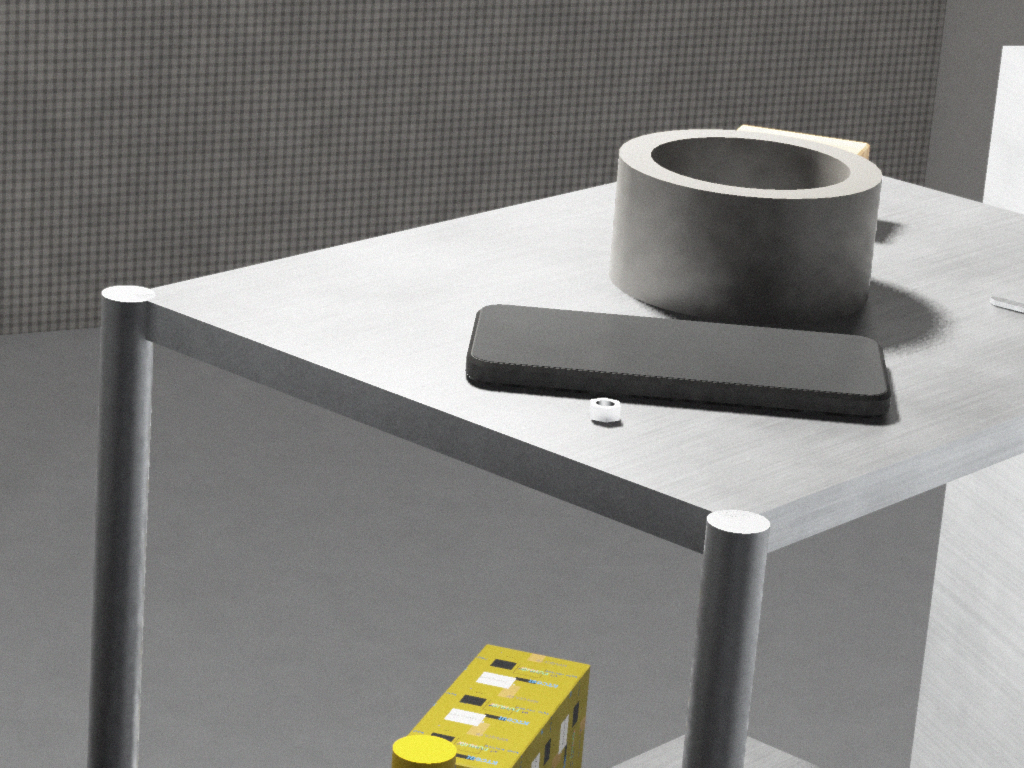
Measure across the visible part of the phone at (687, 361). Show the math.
Actual size ≈ 14.3 cm
Opposite edges: (470, 342), (887, 379)
Size in the image = √((887 - 470)² + (379 - 342)²) = 419 px
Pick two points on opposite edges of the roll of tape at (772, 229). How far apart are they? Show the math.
Actual size ≈ 9.8 cm
Opposite edges: (614, 215), (874, 238)
Size in the image = √((874 - 614)² + (238 - 215)²) = 261 px
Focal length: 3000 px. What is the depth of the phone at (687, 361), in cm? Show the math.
Distance = focal length · actual size / size in the image = 3000 · 14.3 / 419 = 102.4 cm
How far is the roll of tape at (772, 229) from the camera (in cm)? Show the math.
Distance = focal length · actual size / size in the image = 3000 · 9.8 / 261 = 112.6 cm
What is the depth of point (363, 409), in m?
1.015
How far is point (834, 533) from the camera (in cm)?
443.4
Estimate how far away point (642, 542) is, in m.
4.343
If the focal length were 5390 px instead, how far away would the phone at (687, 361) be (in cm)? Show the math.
Distance = focal length · actual size / size in the image = 5390 · 14.3 / 419 = 184.0 cm
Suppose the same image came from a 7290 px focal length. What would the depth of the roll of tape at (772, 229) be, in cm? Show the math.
Distance = focal length · actual size / size in the image = 7290 · 9.8 / 261 = 273.7 cm
